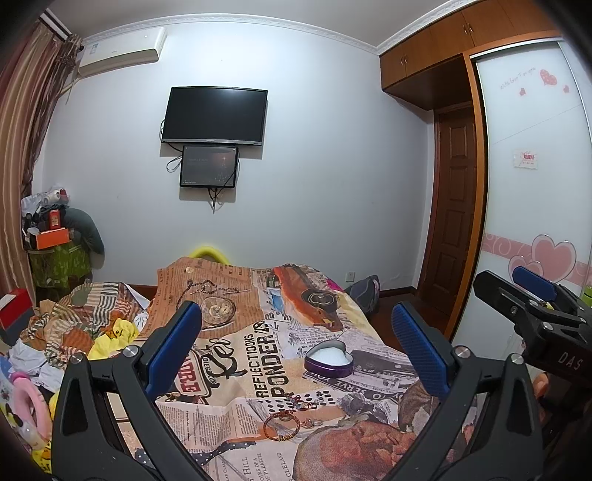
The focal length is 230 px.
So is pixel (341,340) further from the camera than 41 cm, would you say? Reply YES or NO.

YES

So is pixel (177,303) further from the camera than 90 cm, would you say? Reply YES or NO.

NO

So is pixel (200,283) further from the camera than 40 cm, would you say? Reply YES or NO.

YES

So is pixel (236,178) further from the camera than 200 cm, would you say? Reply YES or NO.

NO

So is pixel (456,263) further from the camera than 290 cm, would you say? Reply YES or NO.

NO

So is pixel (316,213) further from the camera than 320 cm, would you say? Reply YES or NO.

NO

